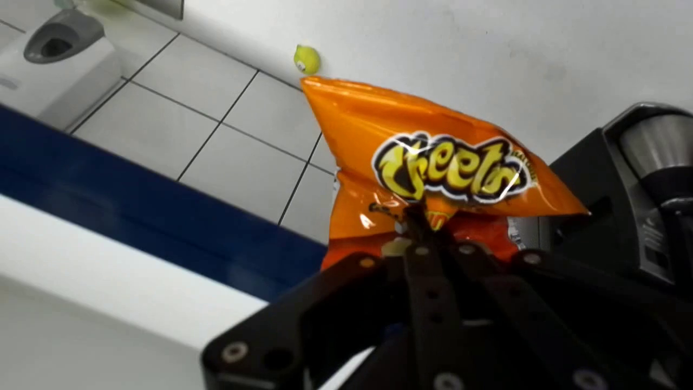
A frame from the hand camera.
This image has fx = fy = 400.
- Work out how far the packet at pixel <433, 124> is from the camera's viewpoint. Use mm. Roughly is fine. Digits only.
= 143
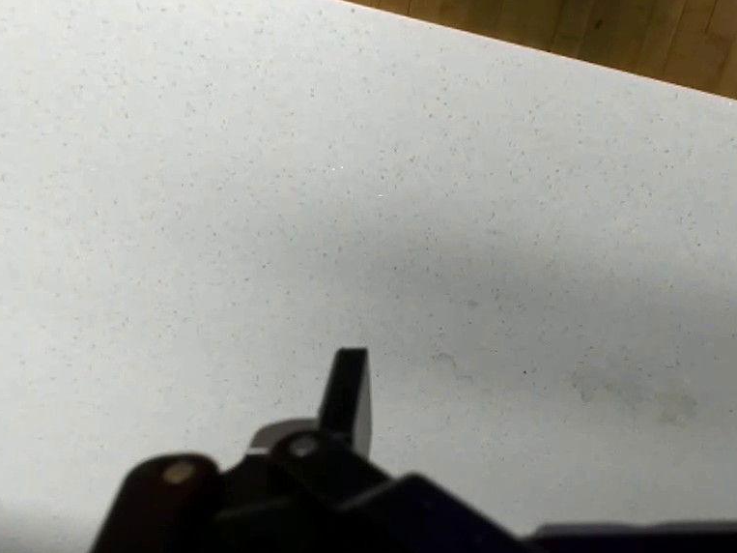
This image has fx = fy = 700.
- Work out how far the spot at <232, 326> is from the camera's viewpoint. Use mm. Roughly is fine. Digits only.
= 677
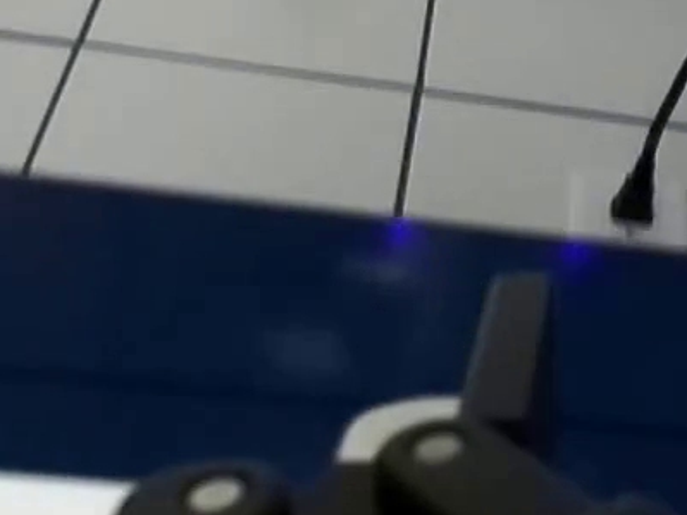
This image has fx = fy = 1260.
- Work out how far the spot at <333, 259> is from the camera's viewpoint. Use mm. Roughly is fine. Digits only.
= 295
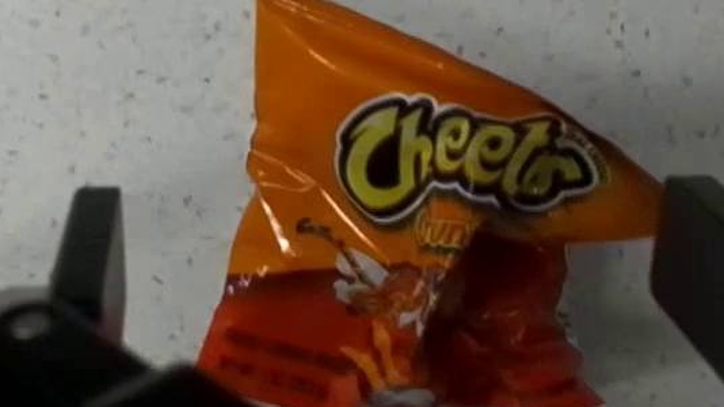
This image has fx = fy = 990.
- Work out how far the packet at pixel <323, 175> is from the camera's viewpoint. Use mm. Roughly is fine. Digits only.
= 264
